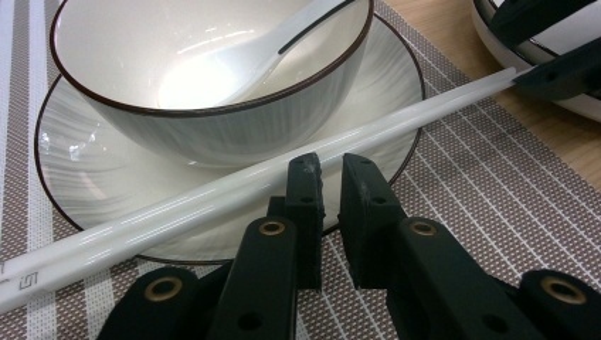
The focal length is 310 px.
Q1. Need to know the nearer one: pixel (550, 108) or pixel (68, 227).
A1. pixel (68, 227)

Q2. Of pixel (562, 199) and pixel (257, 148), which has the smaller depth?
A2. pixel (257, 148)

Q3. is pixel (135, 114) behind pixel (241, 265) depth-wise
A3. yes

Q4. Tell me how far into the scene pixel (557, 187) sits, measured from the camera.
A4. 14.8 cm

Q5. How far is pixel (562, 199) located from pixel (241, 265)?
A5. 16.0 cm

Q6. I'd like to know the distance between pixel (135, 114) and pixel (557, 187).
A6. 18.3 cm

Q7. What is the true 3D distance from pixel (68, 227) to pixel (257, 148)?
A7. 10.9 cm

